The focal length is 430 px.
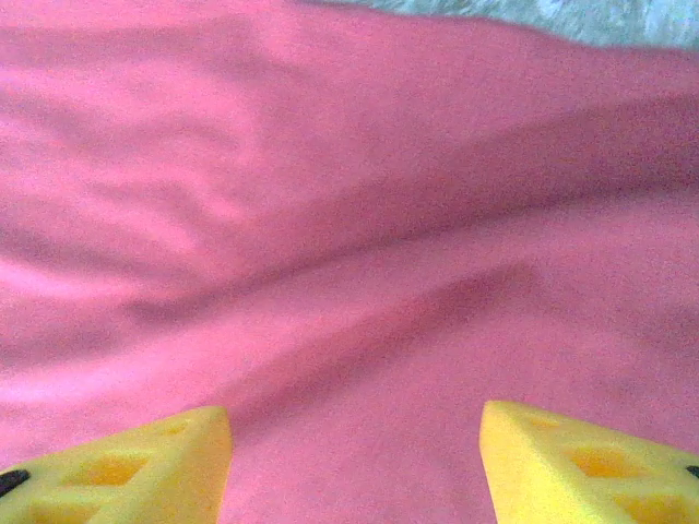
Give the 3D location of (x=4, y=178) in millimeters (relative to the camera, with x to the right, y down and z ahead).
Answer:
(-126, -31, 154)

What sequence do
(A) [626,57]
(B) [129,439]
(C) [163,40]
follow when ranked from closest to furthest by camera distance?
(B) [129,439], (A) [626,57], (C) [163,40]

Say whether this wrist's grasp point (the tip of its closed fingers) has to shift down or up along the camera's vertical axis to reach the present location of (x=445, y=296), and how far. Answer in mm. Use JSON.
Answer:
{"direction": "up", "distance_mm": 25}

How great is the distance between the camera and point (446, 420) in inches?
5.26

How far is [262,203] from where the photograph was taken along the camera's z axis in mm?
136

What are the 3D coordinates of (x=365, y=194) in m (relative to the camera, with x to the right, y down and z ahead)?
(0.004, -0.020, 0.129)

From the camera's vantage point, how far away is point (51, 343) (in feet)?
0.525

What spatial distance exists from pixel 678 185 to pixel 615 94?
3.0 cm

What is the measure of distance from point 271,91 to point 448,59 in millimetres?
53

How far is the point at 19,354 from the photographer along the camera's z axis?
0.164 metres

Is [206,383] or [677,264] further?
[206,383]

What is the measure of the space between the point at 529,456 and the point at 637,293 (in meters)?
0.074

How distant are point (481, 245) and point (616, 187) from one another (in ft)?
0.128

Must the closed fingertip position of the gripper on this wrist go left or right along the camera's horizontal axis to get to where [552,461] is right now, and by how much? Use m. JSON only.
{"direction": "right", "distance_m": 0.030}

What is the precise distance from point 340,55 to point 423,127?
3.3cm

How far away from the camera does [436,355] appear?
132 millimetres

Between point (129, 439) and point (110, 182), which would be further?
point (110, 182)

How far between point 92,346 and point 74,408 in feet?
0.091

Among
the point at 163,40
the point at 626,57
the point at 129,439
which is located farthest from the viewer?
the point at 163,40

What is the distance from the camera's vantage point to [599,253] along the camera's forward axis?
0.119 metres

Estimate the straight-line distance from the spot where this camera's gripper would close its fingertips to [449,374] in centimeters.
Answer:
4.8

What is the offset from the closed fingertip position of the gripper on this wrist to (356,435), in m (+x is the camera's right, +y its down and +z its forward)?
(0.001, 0.022, 0.047)

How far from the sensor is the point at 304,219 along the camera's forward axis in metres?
0.134

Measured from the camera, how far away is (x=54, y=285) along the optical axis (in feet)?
0.513

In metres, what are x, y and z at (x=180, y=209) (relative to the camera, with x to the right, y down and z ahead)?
(-0.057, -0.018, 0.142)

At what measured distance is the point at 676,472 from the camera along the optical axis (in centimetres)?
6.1

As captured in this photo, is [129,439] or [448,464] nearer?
[129,439]
